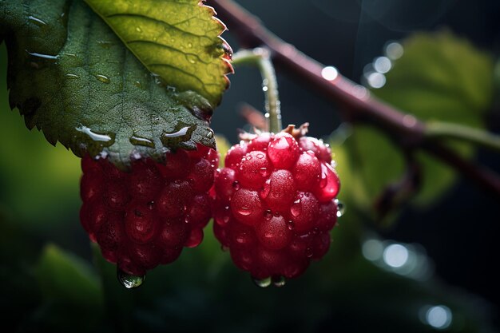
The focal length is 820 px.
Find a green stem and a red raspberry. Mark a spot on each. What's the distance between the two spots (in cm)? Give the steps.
Green stem: pixel (266, 82), depth ≈ 13.5 cm
Red raspberry: pixel (275, 205), depth ≈ 11.7 cm
Difference across the image ≈ 1.9 cm
Depth difference = 13.5 − 11.7 = 1.8 cm
Straight-line distance = √(difference across the image² + depth difference²) = √(1.9² + 1.8²) = 2.6 cm
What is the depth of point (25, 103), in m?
0.114
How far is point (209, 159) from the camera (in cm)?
12.0
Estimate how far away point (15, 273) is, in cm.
15.3
